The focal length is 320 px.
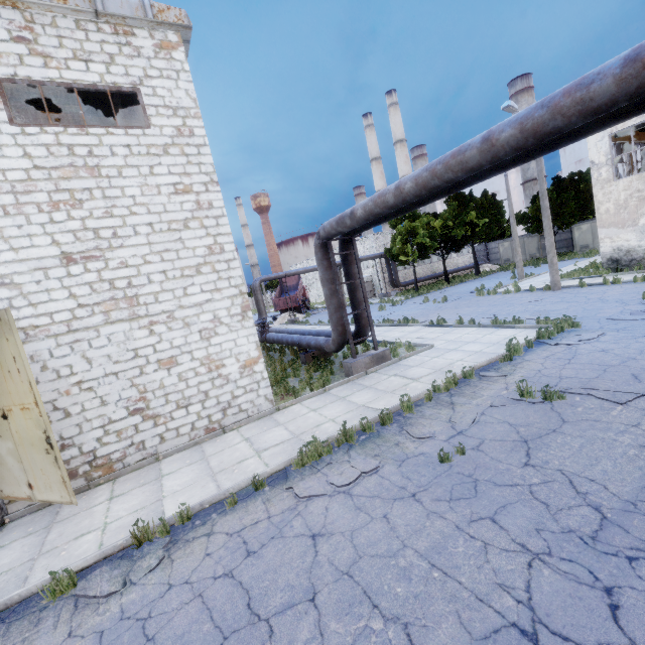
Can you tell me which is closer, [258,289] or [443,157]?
[443,157]

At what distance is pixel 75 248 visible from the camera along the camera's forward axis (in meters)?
7.79

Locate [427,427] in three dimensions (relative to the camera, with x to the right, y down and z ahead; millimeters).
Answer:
(2194, 2194, 6719)

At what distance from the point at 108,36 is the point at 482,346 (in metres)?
14.1

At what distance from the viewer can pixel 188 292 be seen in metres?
9.00

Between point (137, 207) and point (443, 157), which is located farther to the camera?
point (137, 207)

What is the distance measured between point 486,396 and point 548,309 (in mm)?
9715

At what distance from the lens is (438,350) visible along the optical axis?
40.2 feet

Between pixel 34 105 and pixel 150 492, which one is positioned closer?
pixel 150 492

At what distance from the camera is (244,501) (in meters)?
5.75

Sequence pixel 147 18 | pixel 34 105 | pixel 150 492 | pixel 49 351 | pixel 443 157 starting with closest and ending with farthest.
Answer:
1. pixel 443 157
2. pixel 150 492
3. pixel 49 351
4. pixel 147 18
5. pixel 34 105

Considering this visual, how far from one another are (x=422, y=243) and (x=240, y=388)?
95.9ft

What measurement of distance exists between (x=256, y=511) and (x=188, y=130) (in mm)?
9615

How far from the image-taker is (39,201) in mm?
7477

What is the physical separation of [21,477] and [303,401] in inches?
260

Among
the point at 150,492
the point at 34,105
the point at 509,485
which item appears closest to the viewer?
the point at 509,485

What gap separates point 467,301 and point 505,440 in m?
17.9

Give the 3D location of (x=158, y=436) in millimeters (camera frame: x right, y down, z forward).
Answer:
(-4388, 3065, 8641)

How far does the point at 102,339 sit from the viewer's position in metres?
8.05

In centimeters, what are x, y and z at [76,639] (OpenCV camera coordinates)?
(-294, 378, 384)

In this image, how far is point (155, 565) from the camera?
466 centimetres

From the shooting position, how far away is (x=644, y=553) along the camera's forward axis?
3346 millimetres

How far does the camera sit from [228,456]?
299 inches
